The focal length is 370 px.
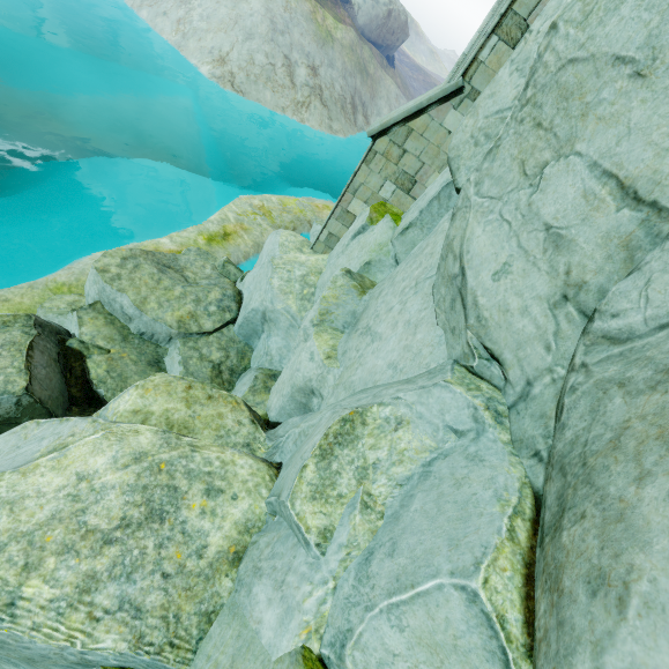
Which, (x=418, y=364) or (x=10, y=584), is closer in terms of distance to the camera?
(x=10, y=584)

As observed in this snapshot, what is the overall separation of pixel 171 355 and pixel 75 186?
1472 cm

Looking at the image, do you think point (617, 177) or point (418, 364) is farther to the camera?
point (418, 364)

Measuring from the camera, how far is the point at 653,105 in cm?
203

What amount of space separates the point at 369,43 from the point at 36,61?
29137mm

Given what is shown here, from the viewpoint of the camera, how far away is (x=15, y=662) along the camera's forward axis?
3.11 metres

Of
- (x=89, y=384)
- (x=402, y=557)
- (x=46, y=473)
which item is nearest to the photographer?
(x=402, y=557)

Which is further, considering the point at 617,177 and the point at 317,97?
the point at 317,97

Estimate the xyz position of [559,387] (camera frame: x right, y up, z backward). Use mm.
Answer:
(1406, -335, -2356)

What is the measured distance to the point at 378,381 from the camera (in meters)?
4.09

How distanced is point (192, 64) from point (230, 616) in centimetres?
3506

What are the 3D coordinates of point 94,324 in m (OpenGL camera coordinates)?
(-5.27, 0.22, -7.94)

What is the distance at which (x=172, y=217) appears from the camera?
59.7ft

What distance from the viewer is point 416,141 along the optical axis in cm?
859

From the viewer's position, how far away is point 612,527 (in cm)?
101

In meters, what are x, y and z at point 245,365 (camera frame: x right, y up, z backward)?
(-2.19, -0.77, -8.97)

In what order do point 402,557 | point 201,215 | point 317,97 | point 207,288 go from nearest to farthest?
point 402,557 < point 207,288 < point 201,215 < point 317,97

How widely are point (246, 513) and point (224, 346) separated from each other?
6068mm

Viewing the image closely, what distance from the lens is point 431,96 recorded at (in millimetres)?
7913

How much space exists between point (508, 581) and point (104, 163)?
24.0m

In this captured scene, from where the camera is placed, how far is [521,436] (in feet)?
7.96

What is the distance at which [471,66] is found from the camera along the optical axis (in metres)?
7.51

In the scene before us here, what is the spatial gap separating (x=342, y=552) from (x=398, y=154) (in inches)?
344
